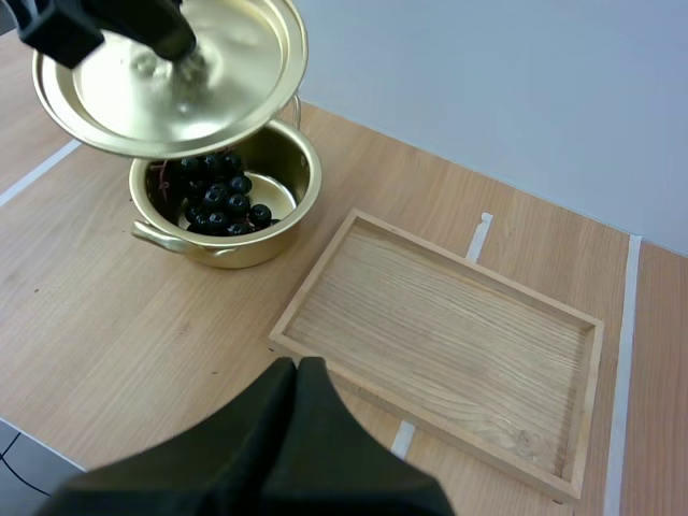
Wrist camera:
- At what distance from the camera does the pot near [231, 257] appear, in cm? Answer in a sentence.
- The depth of the pot near [231, 257] is 36.4 cm.
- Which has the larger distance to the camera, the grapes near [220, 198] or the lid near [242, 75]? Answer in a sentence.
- Between the grapes near [220, 198] and the lid near [242, 75], the more distant from the lens is the grapes.
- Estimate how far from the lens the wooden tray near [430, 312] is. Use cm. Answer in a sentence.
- Looking through the camera, the wooden tray near [430, 312] is about 38.2 cm away.
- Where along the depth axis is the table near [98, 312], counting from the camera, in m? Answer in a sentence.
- From the viewpoint of this photo, the table near [98, 312] is 0.359 m away.
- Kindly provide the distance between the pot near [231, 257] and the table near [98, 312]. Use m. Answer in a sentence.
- The estimated distance from the table near [98, 312] to the pot near [231, 257] is 0.125 m.
